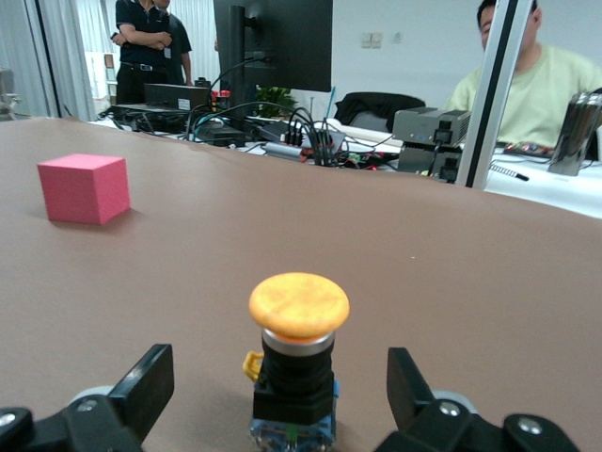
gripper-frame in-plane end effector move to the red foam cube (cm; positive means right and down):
-21, -9
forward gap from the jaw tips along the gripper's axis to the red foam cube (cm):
20
